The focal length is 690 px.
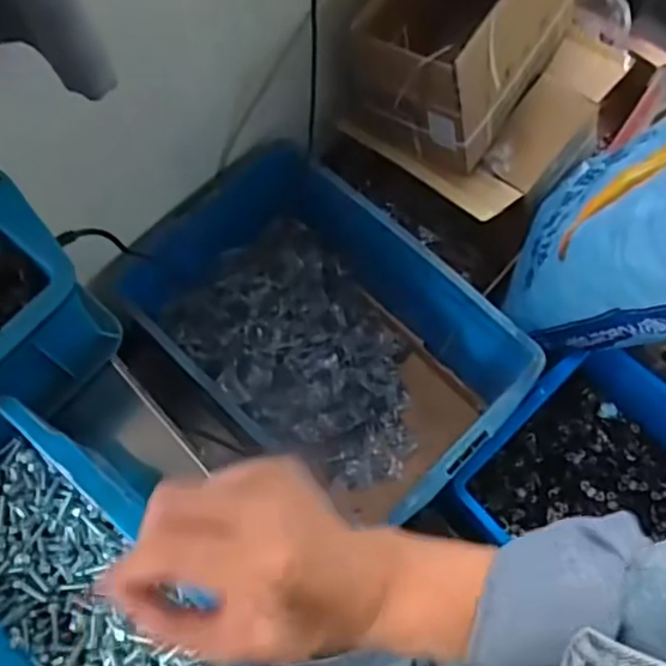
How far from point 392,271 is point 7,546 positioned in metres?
0.979

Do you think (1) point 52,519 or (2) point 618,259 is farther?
(2) point 618,259

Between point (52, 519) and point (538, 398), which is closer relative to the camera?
point (52, 519)

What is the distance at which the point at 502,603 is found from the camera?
0.313 metres

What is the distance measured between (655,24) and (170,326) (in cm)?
143.9

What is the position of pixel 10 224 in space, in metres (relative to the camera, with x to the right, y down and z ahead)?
(-0.220, -0.074, 0.468)

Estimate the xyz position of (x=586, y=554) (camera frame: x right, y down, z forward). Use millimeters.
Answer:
(117, 102, 317)

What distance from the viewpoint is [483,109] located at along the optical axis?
1.181m

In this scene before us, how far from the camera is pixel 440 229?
1474mm

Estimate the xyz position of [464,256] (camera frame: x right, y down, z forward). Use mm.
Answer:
(282, -164, 1478)

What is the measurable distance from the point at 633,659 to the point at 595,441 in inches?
44.31

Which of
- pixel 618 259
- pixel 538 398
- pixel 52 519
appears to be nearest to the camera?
pixel 52 519

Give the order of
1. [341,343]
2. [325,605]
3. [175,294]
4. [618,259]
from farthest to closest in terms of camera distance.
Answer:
[341,343], [175,294], [618,259], [325,605]

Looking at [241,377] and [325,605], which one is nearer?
[325,605]

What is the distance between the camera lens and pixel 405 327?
1.483 m

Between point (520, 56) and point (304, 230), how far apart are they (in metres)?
0.521

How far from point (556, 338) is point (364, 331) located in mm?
477

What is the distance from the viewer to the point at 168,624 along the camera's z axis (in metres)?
0.293

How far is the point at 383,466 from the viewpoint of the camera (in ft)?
4.679

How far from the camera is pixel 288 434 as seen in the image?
4.736ft

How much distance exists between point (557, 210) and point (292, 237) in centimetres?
52.8

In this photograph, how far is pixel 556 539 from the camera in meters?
0.327

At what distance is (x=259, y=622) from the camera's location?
11.44 inches
